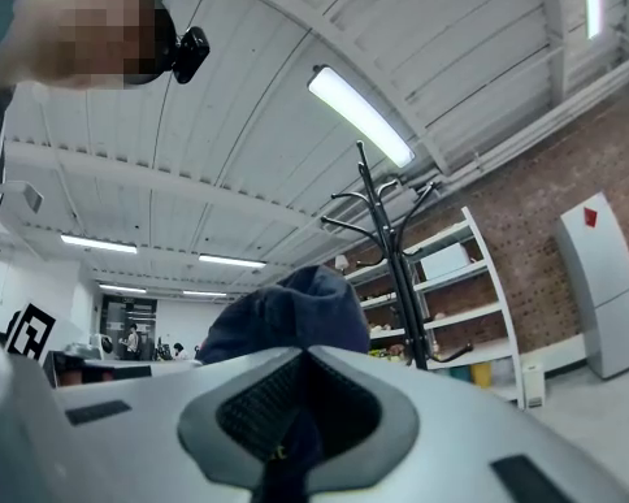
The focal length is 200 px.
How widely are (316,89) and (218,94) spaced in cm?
82.2

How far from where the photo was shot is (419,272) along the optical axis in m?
2.564

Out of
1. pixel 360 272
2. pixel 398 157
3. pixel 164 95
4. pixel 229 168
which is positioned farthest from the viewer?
pixel 360 272

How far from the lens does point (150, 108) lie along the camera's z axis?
3.609 ft

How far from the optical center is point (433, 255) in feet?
6.382

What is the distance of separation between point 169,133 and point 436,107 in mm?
2608

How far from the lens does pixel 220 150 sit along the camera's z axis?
170.4 centimetres

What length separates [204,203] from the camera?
7.758 feet

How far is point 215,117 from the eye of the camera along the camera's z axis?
1.385 meters

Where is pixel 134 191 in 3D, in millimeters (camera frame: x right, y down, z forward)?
(-2202, -734, 1816)

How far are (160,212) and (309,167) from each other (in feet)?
7.104

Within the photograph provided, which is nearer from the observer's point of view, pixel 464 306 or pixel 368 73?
pixel 368 73

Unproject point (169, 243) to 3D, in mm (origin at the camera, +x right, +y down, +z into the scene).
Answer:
(-2650, -138, 3079)

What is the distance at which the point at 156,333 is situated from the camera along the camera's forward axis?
3933 mm

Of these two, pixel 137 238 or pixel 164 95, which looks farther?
pixel 137 238

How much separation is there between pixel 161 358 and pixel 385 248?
13.813ft

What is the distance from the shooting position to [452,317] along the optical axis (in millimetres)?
1688

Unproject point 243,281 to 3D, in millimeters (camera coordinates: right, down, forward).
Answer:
(-1912, 816, 5080)

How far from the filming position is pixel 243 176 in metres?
2.097

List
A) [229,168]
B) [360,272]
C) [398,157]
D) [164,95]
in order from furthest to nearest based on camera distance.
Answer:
[360,272], [229,168], [398,157], [164,95]

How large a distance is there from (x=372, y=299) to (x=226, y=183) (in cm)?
231.0

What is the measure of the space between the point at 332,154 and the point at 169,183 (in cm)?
181.9

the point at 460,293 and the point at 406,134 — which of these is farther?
the point at 460,293
